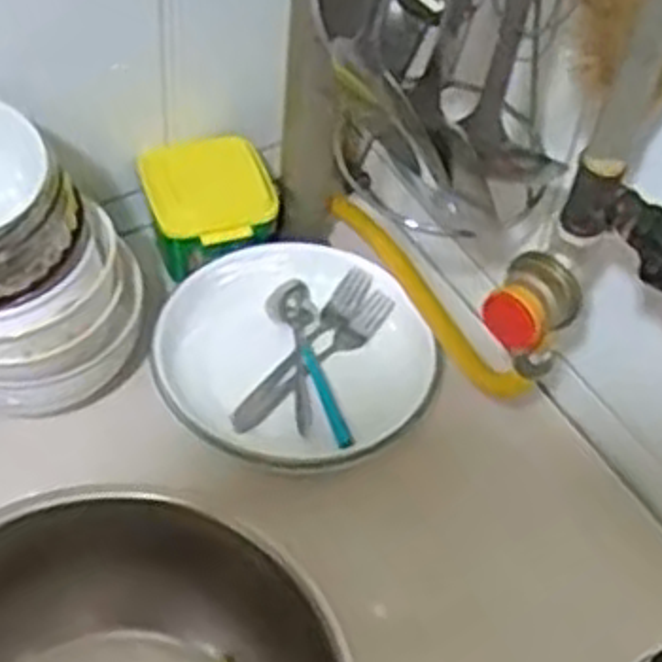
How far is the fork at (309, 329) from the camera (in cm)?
85.8
